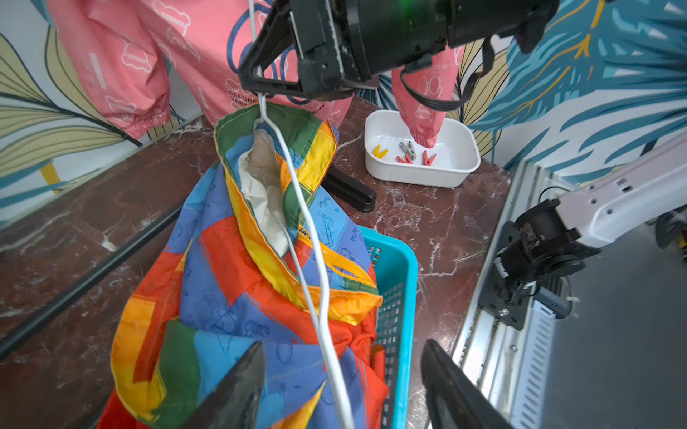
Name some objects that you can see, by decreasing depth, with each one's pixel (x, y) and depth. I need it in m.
- white plastic bin: [455, 147]; 0.581 m
- turquoise plastic basket: [395, 263]; 0.344 m
- pink printed garment: [117, 49]; 0.301 m
- colorful patchwork jacket: [224, 281]; 0.217 m

